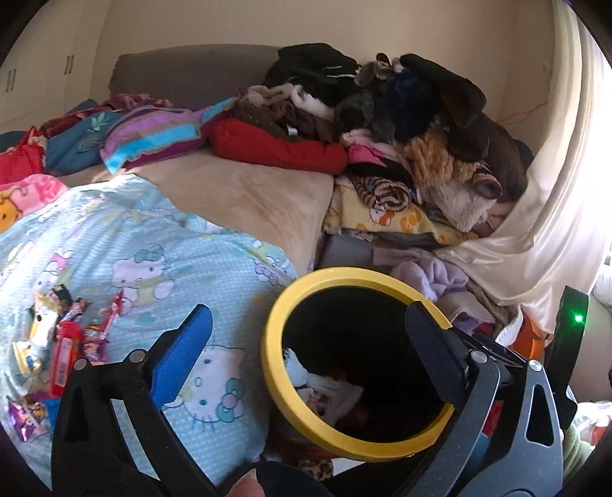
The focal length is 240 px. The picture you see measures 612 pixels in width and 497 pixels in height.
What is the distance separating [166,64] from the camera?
111.4 cm

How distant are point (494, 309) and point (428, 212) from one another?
44.6 centimetres

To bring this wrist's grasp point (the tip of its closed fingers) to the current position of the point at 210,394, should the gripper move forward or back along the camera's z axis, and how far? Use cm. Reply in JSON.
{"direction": "forward", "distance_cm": 4.8}

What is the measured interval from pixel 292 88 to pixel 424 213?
718 millimetres

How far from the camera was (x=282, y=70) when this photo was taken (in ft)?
2.84

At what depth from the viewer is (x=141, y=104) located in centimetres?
91.7

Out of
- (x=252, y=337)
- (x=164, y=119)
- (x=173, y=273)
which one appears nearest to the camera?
(x=252, y=337)

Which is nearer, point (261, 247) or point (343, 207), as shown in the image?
point (261, 247)

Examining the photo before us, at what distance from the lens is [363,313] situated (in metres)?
0.36

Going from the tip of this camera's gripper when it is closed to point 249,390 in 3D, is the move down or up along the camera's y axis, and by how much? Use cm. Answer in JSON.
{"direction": "down", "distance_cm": 11.9}

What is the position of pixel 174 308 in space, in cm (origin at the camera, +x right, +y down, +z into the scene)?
(-15.5, 7.7, 24.0)

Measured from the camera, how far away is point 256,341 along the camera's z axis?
9.85 inches

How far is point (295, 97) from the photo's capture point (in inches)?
31.58

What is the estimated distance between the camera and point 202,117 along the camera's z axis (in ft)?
2.46

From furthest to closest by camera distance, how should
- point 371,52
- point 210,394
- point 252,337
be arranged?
point 371,52 > point 252,337 > point 210,394

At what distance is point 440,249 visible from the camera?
733 mm

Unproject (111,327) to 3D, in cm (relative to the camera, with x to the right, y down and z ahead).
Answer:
(-21.7, 9.4, 18.3)

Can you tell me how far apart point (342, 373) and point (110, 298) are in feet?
1.31

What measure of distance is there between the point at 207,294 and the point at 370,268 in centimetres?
66.7

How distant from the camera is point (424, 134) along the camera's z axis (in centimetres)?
69.7

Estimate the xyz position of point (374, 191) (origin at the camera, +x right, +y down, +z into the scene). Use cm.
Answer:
(24.2, -18.3, 78.9)

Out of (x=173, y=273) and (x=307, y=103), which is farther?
(x=307, y=103)

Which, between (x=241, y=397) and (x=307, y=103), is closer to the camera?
(x=241, y=397)

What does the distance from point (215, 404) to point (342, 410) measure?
10.04 inches

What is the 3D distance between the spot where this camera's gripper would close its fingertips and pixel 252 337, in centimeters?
15.4

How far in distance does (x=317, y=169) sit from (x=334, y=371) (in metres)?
0.67

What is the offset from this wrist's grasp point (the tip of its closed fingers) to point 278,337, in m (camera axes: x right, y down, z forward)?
(-0.027, 0.059, 0.091)
